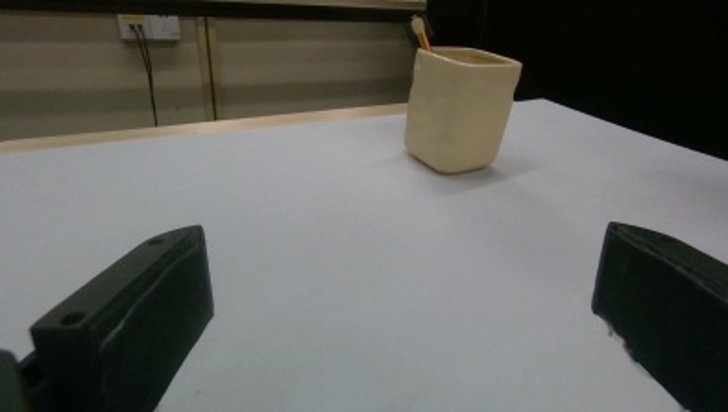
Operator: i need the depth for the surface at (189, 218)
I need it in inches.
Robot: About 12.0 in
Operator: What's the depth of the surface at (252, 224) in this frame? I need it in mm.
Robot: About 305 mm
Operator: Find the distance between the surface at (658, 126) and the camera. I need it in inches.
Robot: About 37.0 in
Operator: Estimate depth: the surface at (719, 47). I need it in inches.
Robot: About 32.1 in
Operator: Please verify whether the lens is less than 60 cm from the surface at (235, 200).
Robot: Yes
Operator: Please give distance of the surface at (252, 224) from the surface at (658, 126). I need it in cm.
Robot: About 102.3 cm
